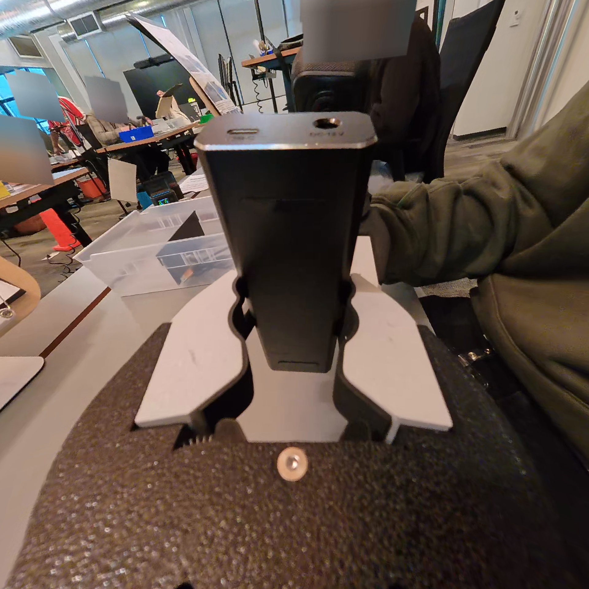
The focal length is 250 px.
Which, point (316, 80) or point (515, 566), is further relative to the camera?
point (316, 80)

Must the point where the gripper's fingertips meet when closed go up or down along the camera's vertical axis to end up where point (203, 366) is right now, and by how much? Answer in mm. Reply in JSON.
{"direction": "down", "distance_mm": 32}

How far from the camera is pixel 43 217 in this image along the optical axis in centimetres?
265.4

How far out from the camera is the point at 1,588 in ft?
0.641

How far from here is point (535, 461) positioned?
0.710 feet

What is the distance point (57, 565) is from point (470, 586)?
6.3 cm

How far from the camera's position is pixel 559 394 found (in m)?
0.200

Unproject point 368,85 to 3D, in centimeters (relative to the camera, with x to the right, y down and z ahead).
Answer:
(3.9, -11.0, 13.0)

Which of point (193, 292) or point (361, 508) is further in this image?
point (193, 292)

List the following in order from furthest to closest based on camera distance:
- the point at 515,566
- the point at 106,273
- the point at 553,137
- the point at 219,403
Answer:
the point at 106,273, the point at 553,137, the point at 219,403, the point at 515,566

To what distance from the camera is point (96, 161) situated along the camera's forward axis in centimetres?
306.0

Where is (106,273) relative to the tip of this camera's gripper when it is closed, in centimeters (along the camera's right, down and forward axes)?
(-34.1, -2.7, 30.5)

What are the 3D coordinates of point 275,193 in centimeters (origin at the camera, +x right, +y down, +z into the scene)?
(-0.6, -3.2, 7.9)

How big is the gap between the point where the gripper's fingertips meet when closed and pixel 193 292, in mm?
367

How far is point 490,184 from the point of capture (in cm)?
28.7

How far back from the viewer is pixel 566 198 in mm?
250

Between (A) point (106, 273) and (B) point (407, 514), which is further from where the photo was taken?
(A) point (106, 273)

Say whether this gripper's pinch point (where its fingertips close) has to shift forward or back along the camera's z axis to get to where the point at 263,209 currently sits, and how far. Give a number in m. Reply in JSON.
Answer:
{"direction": "back", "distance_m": 0.059}

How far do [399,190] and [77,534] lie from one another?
329 millimetres

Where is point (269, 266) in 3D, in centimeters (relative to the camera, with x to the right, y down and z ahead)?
(-1.1, -1.2, 10.4)

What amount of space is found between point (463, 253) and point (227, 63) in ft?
8.959

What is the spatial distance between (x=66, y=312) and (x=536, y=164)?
76.9 centimetres

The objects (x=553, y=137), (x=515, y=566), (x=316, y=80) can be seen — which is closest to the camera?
(x=515, y=566)

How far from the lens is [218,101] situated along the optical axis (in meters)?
1.021

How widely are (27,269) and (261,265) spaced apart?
3717 millimetres

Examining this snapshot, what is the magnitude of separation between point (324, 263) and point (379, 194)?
0.221m

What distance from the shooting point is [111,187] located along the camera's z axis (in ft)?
9.429
